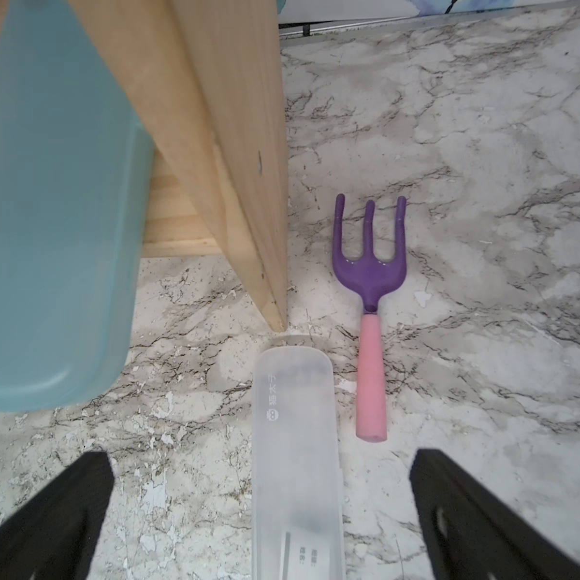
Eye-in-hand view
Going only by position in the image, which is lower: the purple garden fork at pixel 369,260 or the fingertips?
the fingertips
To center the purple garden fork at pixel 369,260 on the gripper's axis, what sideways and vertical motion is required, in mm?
right by 111, down by 34
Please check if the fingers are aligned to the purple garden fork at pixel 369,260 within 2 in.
no
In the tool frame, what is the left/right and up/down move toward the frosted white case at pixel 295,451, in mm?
right by 31, down by 152
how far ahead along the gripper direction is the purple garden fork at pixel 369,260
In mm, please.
240
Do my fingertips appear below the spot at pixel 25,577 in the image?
no
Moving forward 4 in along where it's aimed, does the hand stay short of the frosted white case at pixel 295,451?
yes
